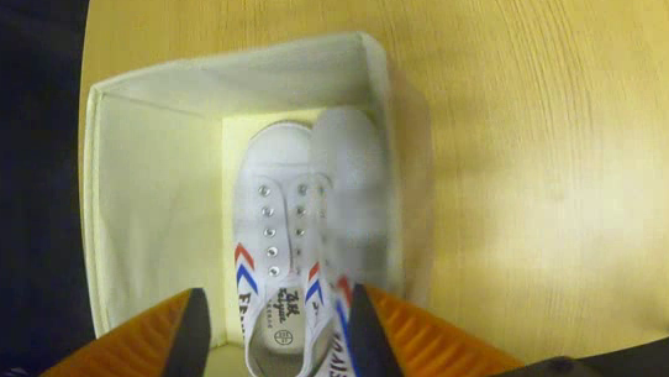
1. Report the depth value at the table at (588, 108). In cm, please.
Around 27.2 centimeters.
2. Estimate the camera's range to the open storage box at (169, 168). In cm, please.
It's roughly 31.1 centimeters from the lens.
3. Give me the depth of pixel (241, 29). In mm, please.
About 382 millimeters from the camera.
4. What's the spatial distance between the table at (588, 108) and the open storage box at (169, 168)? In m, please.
roughly 0.344 meters
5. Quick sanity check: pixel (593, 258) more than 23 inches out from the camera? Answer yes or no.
No.
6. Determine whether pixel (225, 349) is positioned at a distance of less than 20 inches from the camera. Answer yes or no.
Yes.
